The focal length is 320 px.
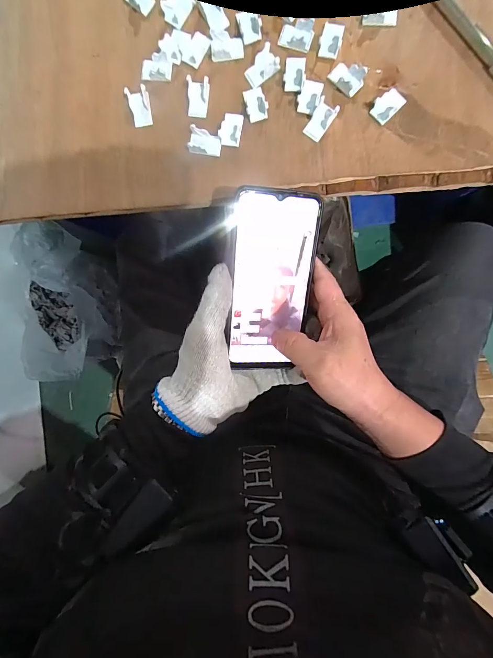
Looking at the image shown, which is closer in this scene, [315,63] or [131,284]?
[315,63]

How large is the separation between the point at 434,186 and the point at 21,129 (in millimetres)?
415

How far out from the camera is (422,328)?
39.7 centimetres

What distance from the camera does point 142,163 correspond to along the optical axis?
1.058ft

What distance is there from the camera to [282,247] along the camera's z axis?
0.28m

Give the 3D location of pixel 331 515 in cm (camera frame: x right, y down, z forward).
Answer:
(6.7, 14.8, 25.5)

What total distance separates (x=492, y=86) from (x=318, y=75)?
154 mm

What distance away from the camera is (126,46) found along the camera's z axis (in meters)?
0.32

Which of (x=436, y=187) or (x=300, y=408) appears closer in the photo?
(x=436, y=187)

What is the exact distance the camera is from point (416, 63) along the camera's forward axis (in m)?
0.29

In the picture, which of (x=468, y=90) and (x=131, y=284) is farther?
(x=131, y=284)

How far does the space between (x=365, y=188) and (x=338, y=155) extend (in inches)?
1.57

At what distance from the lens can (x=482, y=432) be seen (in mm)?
505

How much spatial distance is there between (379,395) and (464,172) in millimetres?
220

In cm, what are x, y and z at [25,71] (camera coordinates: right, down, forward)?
(-22.4, -26.0, 32.6)

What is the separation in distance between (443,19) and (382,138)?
4.37 inches

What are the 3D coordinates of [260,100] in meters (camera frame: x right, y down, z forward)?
(0.013, -0.213, 0.302)

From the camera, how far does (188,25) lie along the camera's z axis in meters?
0.31

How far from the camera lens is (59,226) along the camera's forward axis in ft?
2.35

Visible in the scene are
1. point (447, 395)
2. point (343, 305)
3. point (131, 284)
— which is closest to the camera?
point (343, 305)

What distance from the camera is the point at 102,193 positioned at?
12.77 inches

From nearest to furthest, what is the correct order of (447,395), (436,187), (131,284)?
(436,187) → (447,395) → (131,284)

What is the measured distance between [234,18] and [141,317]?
34.6 centimetres
